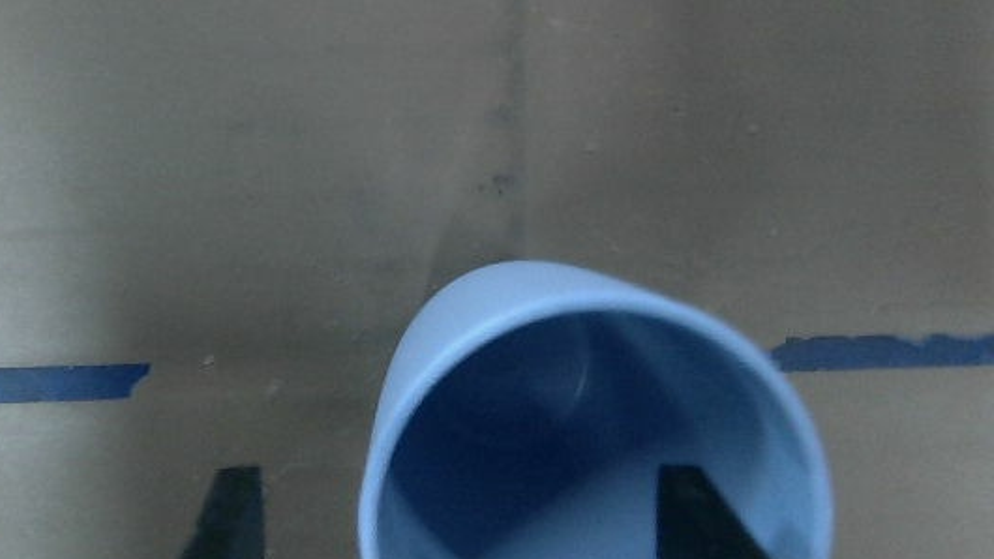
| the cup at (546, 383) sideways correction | 1.1 in right |
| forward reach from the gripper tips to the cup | 3.2 in |
